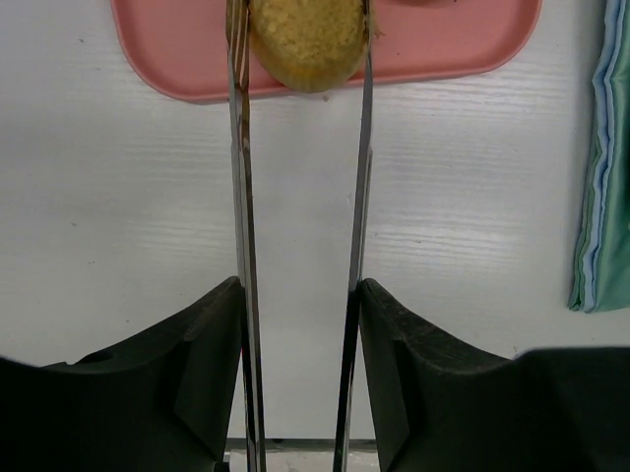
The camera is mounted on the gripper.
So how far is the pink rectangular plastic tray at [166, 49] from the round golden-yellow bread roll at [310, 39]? 0.089 m
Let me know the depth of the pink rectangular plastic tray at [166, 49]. 0.203 m
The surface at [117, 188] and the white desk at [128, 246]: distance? 0.036 m
